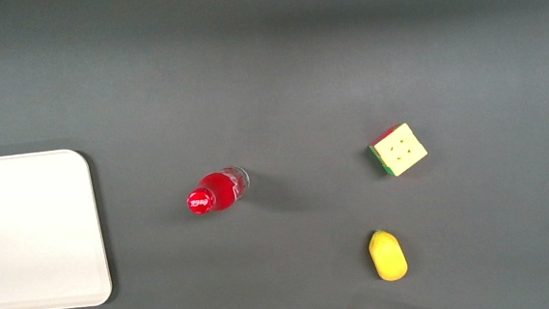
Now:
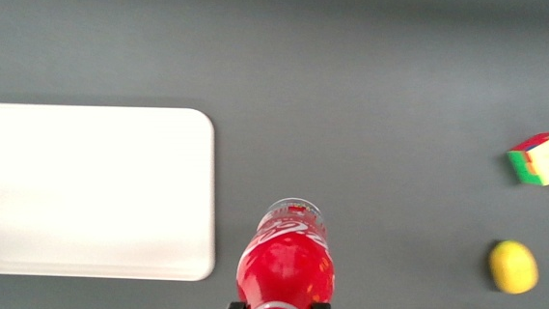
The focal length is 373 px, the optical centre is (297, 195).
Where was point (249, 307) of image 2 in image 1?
moved
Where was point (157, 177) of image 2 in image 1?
[47, 215]
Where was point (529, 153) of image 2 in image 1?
[376, 146]
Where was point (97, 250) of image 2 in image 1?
[5, 289]
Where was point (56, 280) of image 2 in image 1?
out of view
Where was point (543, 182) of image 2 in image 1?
[395, 173]
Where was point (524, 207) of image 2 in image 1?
[394, 196]
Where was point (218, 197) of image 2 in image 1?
[106, 226]
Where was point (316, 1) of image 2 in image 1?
[162, 31]
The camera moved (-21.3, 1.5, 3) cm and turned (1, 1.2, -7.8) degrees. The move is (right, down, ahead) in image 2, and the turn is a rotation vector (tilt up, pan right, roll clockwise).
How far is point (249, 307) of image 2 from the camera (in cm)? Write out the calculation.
Match in image 1: it moved, so can't triangulate
Depth: about 15.2 cm
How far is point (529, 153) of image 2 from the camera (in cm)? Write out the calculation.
Match in image 1: (376, 146)
Lens distortion: small
Without the rotation = (376, 146) rotated by (-1, -1.2, 7.8) degrees = (373, 163)
Shift in x = 373 - 529 = -156 px
Pixels from centre = 373 - 297 = 76 px
Depth = (focal length * move right - pixels from centre * move ahead) / shift = (373 * (-21.3) - 76 * 3) / (-156) = (-7944.9 - 228) / (-156) = -8172.9 / (-156) = 52.4 cm
